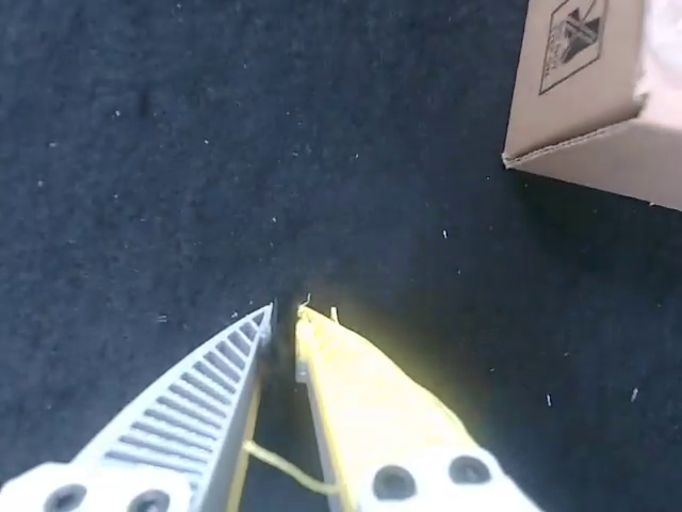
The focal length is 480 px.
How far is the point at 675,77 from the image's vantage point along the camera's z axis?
9.1 cm

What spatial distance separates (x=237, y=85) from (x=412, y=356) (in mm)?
88

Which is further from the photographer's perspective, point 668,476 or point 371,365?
point 668,476

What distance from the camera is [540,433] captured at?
0.435ft

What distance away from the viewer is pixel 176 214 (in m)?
0.127

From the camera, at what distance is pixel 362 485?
74 mm

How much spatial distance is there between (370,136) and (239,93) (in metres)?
0.037

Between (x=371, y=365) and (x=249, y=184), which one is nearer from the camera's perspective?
(x=371, y=365)

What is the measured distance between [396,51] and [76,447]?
13.8 centimetres

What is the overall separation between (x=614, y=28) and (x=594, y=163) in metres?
0.032

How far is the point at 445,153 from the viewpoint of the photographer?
5.25 inches

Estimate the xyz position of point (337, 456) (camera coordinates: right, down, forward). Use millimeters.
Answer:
(1, 35, 82)

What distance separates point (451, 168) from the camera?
13.3 cm

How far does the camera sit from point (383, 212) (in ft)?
0.430

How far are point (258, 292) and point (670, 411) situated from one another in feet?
0.396

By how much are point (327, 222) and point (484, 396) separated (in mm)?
63

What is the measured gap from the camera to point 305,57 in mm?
138

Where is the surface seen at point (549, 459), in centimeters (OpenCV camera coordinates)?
(6.0, 5.7, 13.2)

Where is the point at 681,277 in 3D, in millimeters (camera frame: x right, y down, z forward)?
(102, 8, 140)

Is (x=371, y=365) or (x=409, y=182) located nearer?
(x=371, y=365)

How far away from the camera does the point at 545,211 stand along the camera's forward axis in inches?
5.31
